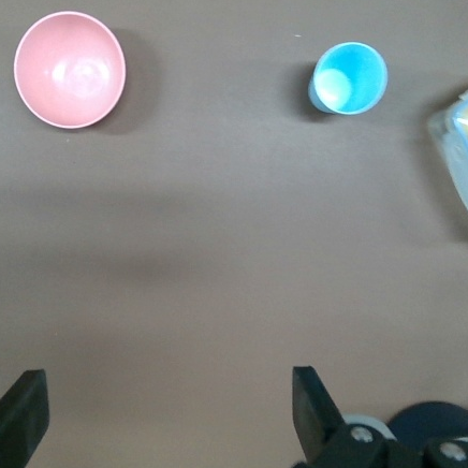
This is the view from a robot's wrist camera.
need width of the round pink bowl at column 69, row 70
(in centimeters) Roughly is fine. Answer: Approx. 13 cm
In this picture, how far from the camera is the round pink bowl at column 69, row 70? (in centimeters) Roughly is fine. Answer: Approx. 53 cm
